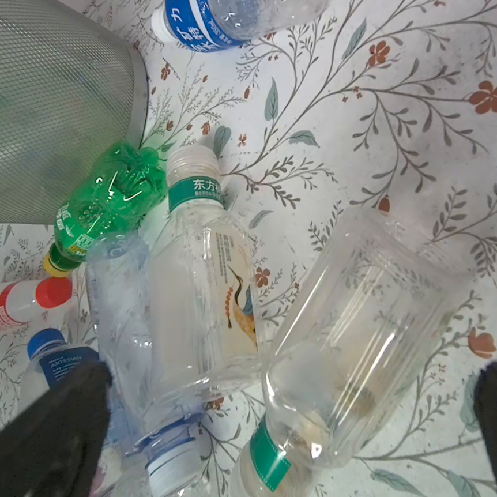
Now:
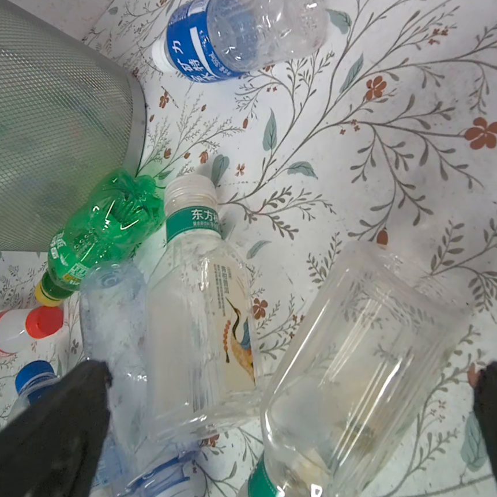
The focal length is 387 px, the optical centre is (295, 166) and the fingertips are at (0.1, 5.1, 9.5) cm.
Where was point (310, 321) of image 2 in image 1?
[309, 288]
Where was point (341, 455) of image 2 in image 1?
[339, 415]
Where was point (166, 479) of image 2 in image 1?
[173, 439]
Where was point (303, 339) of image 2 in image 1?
[302, 306]
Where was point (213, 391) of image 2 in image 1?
[216, 356]
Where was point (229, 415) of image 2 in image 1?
[233, 378]
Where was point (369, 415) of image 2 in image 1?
[367, 377]
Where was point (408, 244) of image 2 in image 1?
[410, 211]
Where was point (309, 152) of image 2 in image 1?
[311, 121]
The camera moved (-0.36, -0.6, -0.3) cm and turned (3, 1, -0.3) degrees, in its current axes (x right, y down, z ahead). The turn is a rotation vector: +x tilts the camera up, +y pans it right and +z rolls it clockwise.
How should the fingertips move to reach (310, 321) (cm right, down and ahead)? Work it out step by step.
In image 1: (309, 288)
Lens distortion: small, but non-square pixels can throw off triangulation
Depth by eye: about 18.3 cm
Right of the camera: about 0.7 cm
Down from the camera: about 6.8 cm
Offset = (right, down, depth) - fingertips = (0.7, 6.8, 18.3) - (0.1, 5.1, 9.5) = (0.6, 1.7, 8.8) cm
Between the fingers? no
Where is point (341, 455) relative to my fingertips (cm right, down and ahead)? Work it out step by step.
In image 1: (339, 415)
Lens distortion: small, but non-square pixels can throw off triangulation
Depth by eye: about 16.2 cm
Right of the camera: about 1.9 cm
Down from the camera: about 11.3 cm
Offset = (right, down, depth) - fingertips = (1.9, 11.3, 16.2) - (0.1, 5.1, 9.5) = (1.8, 6.2, 6.7) cm
Between the fingers? no
